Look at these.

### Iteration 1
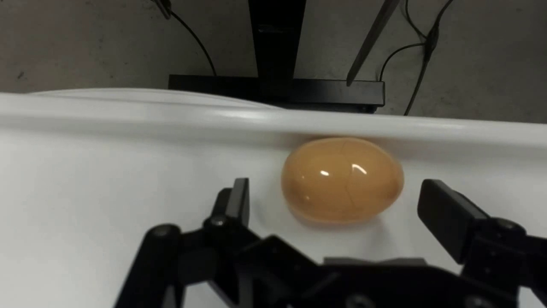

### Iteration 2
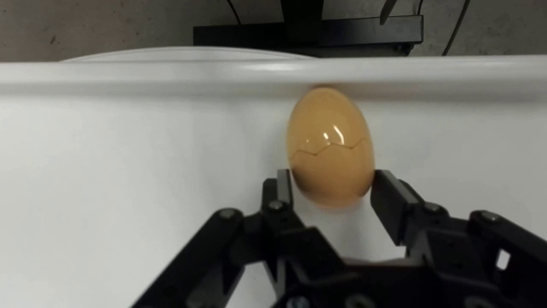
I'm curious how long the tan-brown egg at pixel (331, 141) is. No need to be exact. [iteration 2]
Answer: roughly 7 cm
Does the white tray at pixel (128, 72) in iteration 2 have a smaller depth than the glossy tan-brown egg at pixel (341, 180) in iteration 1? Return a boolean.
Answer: false
